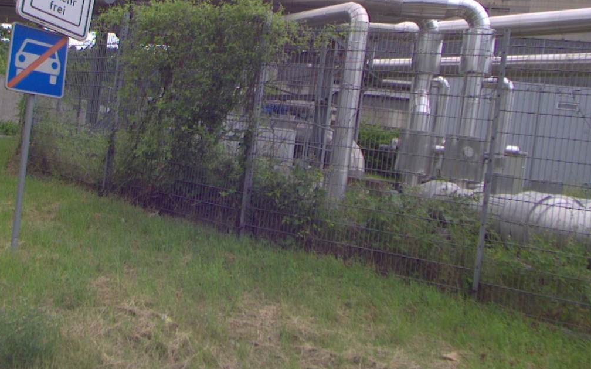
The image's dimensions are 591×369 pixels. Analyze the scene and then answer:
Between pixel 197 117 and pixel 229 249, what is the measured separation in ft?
5.80

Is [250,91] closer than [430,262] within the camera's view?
No

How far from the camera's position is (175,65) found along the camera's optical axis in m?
7.16

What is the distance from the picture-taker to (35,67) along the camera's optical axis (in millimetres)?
5120

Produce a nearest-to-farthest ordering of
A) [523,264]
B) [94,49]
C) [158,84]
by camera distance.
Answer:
[523,264], [158,84], [94,49]

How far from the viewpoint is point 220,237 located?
672 centimetres

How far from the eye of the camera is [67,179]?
861 cm

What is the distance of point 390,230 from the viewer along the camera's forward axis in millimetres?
6361

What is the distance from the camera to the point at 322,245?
665cm

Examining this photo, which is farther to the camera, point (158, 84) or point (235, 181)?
point (158, 84)

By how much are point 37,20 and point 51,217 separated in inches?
103

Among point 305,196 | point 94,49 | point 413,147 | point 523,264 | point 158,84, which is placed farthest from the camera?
point 413,147

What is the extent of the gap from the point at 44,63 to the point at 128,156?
268 cm

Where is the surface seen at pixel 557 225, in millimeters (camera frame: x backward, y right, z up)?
(-7947, 3275, -490)

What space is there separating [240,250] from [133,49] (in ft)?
11.1

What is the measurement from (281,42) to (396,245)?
255cm

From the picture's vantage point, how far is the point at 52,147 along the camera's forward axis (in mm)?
9194

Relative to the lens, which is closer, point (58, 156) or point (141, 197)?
point (141, 197)

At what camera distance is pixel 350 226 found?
6458mm

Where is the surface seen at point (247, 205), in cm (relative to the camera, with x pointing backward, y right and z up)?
(-672, -58, -23)

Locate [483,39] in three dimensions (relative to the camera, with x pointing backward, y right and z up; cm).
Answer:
(-576, 177, 134)

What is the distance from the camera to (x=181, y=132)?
738 cm

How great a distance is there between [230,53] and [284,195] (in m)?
1.75
